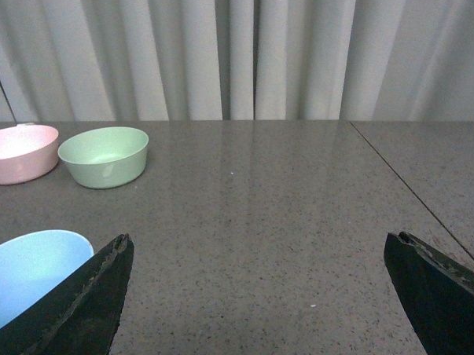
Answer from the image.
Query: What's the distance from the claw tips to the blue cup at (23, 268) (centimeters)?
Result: 19.0
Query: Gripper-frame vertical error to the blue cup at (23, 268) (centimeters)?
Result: down 9.6
